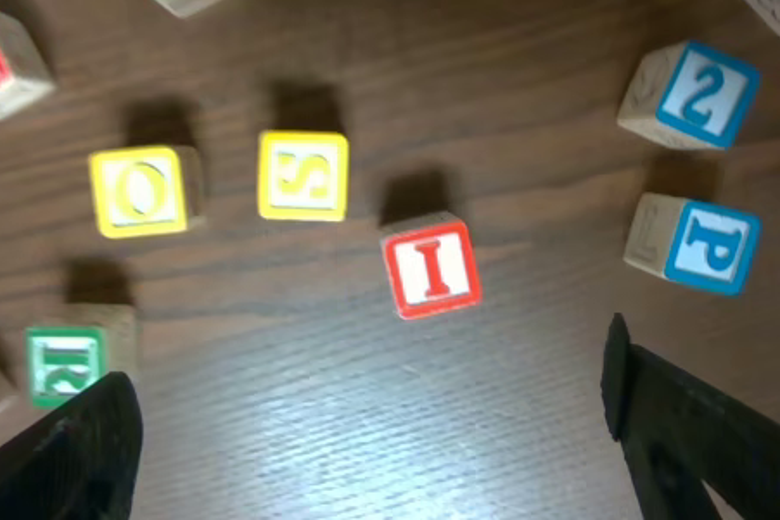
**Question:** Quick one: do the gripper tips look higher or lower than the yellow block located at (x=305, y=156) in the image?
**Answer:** lower

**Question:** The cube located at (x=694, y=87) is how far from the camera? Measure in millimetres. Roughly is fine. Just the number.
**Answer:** 195

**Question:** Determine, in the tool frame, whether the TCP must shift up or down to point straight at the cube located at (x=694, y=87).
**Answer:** up

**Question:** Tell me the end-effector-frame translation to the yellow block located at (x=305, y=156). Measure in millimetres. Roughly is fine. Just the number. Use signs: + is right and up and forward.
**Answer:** -20, +6, +112

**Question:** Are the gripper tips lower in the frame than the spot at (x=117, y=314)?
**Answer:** yes

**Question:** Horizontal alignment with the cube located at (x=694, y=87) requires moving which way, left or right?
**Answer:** right

